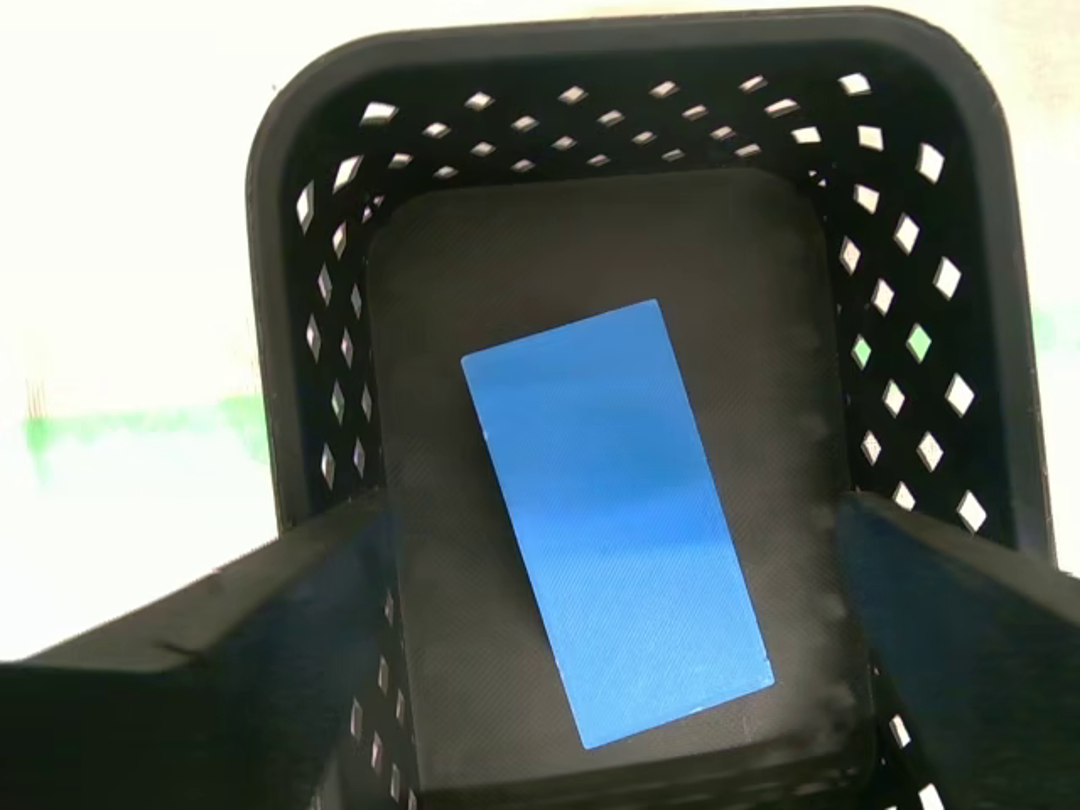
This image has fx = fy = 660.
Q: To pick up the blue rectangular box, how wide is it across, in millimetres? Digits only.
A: 39
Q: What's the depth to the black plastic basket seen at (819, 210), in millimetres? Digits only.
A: 175
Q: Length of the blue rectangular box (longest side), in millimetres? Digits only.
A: 79
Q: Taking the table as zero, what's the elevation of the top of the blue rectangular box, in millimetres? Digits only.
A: 45
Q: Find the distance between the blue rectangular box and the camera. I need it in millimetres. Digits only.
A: 128
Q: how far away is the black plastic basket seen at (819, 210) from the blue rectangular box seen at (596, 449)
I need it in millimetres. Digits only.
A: 100
